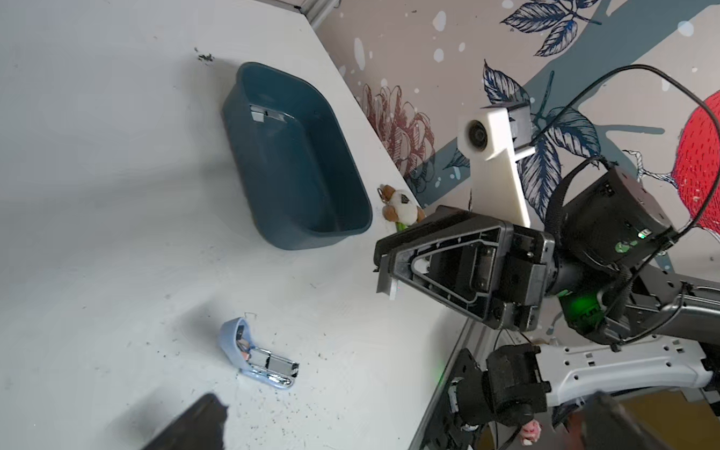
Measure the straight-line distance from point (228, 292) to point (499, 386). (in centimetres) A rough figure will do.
36
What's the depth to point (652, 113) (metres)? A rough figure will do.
0.55
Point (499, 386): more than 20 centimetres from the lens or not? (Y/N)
Y.
